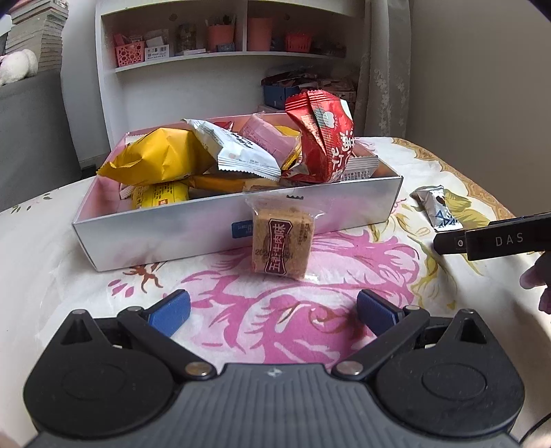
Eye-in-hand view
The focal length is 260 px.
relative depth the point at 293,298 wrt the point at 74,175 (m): -0.596
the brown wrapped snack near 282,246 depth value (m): 0.149
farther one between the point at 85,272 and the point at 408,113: point at 408,113
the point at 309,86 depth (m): 0.875
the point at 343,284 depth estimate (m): 0.160
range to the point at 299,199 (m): 0.167
